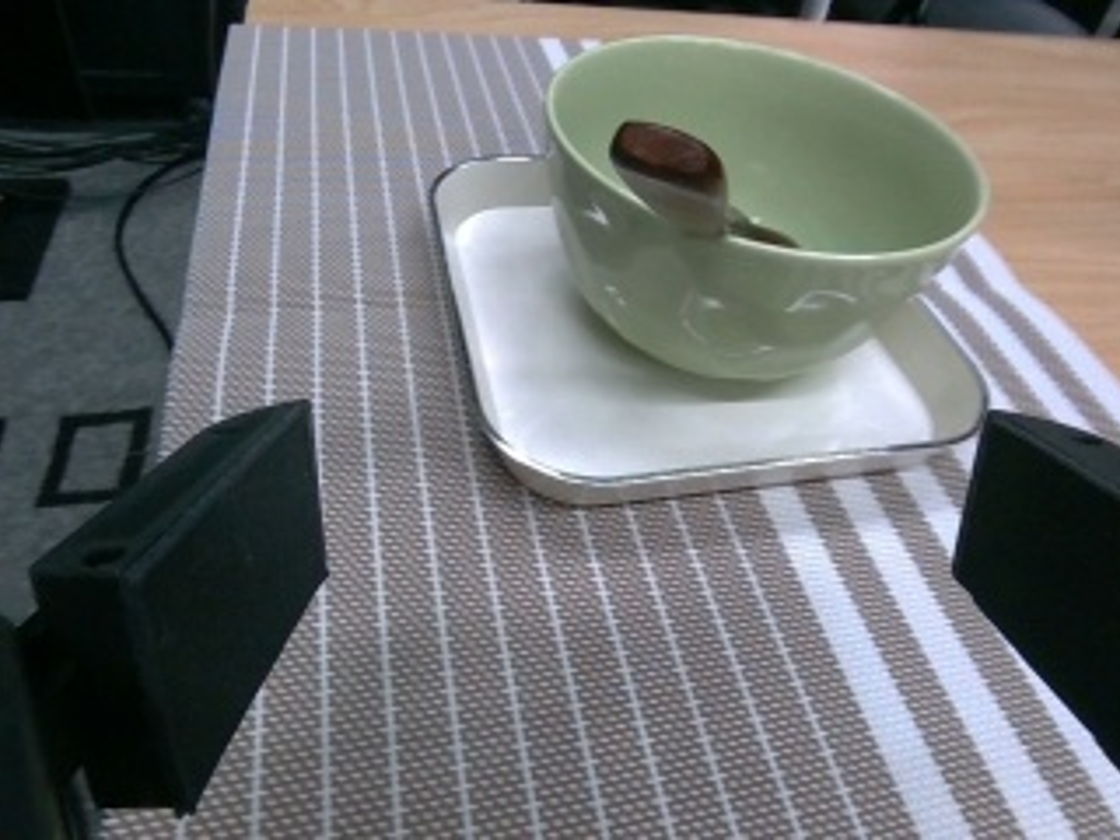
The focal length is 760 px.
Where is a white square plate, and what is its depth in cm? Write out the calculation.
Pixel: (600, 383)
Endpoints: (464, 331), (940, 447)
Size in the image = √((940 - 464)² + (447 - 331)²) = 490 px
Physical size ≈ 13.9 cm
Depth = focal length × physical size / size in the image = 760 × 13.9 / 490 = 21.6 cm
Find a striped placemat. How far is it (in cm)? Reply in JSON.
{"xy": [407, 645], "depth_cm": 16.7}
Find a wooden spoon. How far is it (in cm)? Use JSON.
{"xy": [670, 166], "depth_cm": 16.8}
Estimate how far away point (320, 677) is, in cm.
16.0
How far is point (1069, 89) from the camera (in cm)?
46.0
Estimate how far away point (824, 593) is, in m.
0.190
